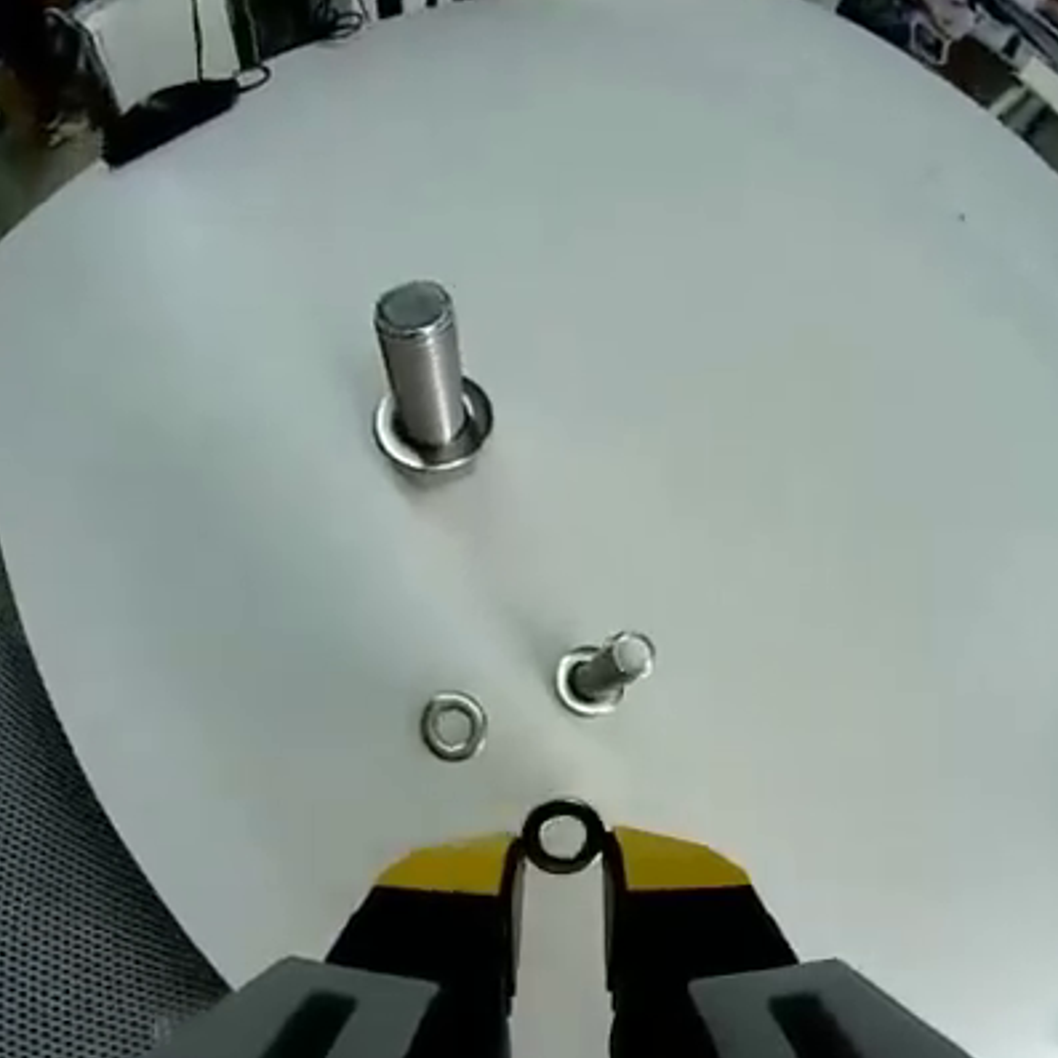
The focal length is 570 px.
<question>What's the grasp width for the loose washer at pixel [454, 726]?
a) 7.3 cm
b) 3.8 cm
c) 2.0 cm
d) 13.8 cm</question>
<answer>c</answer>
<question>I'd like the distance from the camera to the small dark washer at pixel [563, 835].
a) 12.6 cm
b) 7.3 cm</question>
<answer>a</answer>
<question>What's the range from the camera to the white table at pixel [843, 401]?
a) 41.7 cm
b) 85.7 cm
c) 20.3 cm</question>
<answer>c</answer>
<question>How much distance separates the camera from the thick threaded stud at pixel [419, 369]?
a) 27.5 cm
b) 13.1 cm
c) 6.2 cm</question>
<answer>b</answer>
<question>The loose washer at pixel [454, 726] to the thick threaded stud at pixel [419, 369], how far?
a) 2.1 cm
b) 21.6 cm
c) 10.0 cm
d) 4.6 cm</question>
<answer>c</answer>
